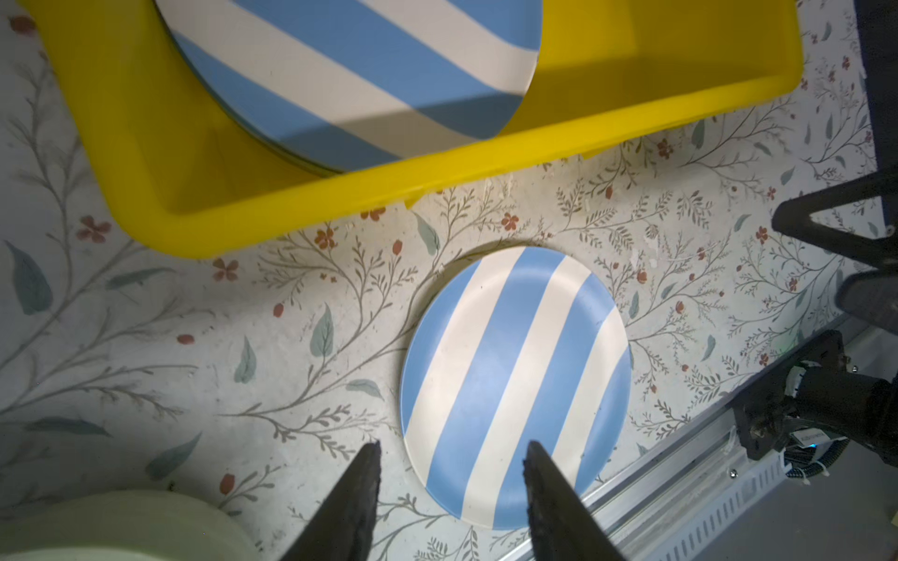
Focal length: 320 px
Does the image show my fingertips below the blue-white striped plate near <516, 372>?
yes

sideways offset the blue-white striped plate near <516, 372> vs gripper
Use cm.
5.4 centimetres right

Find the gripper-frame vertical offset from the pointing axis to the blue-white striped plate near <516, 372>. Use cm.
8.3 centimetres down

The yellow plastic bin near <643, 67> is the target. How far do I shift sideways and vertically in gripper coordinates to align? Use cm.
17.5 centimetres right / 12.1 centimetres up

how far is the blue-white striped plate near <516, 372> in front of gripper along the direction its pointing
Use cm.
12.8 centimetres

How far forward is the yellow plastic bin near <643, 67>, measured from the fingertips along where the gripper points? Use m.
0.264 metres

